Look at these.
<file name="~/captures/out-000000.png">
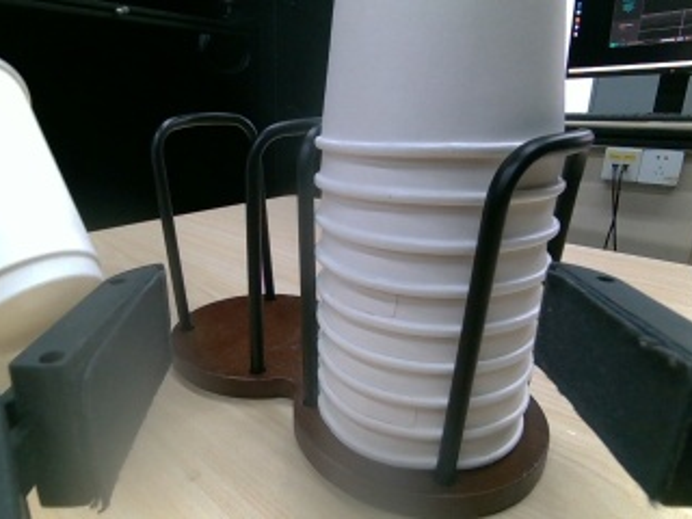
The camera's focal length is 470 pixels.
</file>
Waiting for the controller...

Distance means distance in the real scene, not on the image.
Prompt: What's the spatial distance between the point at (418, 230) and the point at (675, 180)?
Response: ~4.5 ft.

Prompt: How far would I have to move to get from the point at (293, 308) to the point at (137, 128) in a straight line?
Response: ~3.8 ft.

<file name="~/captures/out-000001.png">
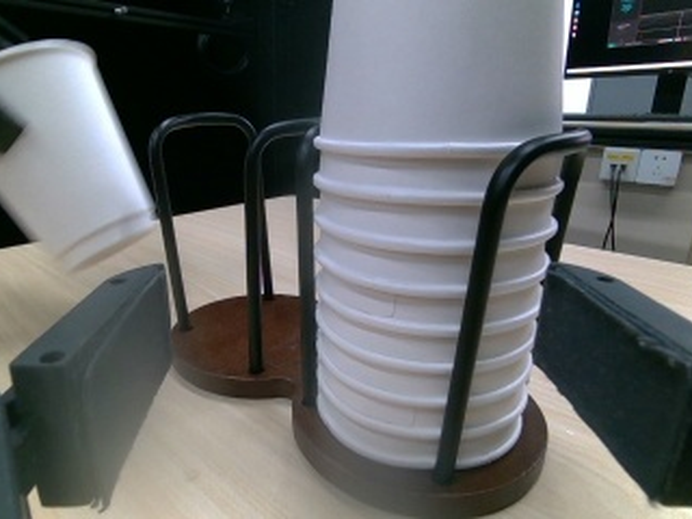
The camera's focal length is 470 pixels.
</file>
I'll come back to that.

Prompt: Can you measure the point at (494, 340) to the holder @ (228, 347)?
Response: ~0.5 ft.

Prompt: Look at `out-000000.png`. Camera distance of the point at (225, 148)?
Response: ~4.0 ft.

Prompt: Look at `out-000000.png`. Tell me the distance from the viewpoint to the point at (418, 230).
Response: ~0.5 ft.

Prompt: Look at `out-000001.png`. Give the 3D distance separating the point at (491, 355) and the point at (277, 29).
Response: ~4.8 ft.

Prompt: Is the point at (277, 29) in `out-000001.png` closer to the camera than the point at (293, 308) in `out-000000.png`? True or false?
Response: False.

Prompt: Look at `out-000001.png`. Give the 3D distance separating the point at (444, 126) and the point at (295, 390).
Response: ~0.5 ft.

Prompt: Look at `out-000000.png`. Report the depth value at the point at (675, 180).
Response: ~4.1 ft.

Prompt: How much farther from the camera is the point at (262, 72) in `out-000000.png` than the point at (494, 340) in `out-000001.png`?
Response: 4.3 ft.

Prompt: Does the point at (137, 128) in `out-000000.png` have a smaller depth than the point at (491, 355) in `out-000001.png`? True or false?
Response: False.

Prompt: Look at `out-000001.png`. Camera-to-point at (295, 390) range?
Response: ~0.7 ft.

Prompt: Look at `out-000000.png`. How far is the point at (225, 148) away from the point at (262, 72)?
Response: ~1.2 ft.

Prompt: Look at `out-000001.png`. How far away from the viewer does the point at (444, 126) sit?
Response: ~0.4 ft.

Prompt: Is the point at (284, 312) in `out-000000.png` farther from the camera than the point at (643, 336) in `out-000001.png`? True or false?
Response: True.

